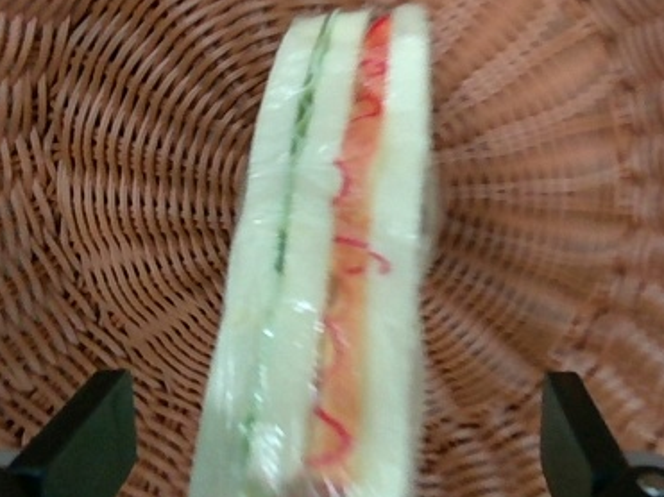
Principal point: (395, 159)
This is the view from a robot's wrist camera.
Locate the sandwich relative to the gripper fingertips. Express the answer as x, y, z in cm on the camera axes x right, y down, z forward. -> (-0.5, -1.8, 1.3)
